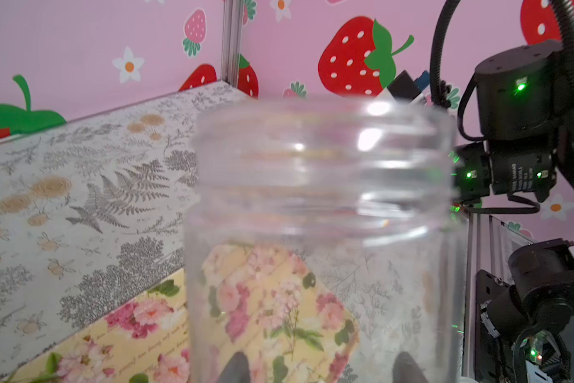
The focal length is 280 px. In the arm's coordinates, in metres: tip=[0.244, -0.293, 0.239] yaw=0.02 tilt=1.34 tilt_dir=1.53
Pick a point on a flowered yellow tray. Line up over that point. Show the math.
Flowered yellow tray: pixel (108, 356)
Where the gripper would land: below the picture
Offset right in the picture ≈ -0.156 m
Offset up in the picture ≈ 0.074 m
Picture right, in the arm's axes = (cos(yaw), sin(yaw)) = (cos(0.02), sin(0.02)) = (1.000, 0.020)
Picture up, in the arm's axes = (-sin(yaw), cos(yaw)) = (-0.020, 1.000)
Move = offset right × picture right + offset up × picture up = -0.156 × (1.000, 0.020) + 0.074 × (-0.020, 1.000) = (-0.157, 0.071) m
Goal = tip + move = (0.244, -0.293) + (-0.157, 0.071) = (0.087, -0.222) m
Distance to move = √((-0.157)² + 0.071²) = 0.172 m
Lined up before moving (within 0.02 m)? 0.172 ≥ 0.02, so no
